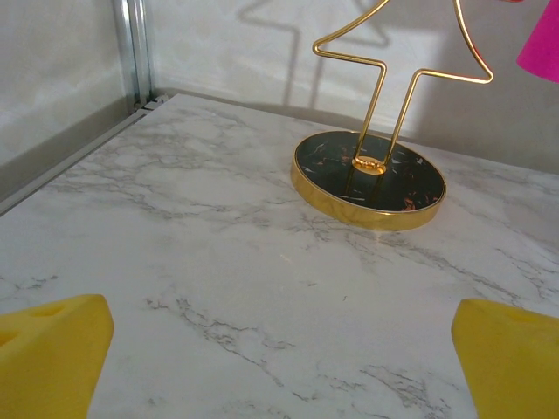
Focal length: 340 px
**What's the camera depth reading for point (386,253)? Report lengths in cm. No need to be exact.**
28

**What's the camera depth reading for point (193,279)? Report lengths in cm. No need to be exact.**
24

**What's the camera depth reading for point (500,391)? Report lengths in cm. No need to be exact.**
8

**What's the camera depth reading for point (105,266)? Report lengths in cm. No need to be exact.**
23

**What's the camera depth reading for point (213,289)? Report lengths in cm. No need to be exact.**
23

**What's the camera depth reading for point (36,278)? Report lengths in cm. No need to be exact.**
22

**How far from the camera would you say point (209,305) is? Report lengths in cm. No need to be exact.**
22

**Give an estimate of the distance between point (386,253) and point (36,278). Report lengths in cm. No need to be exact.**
25

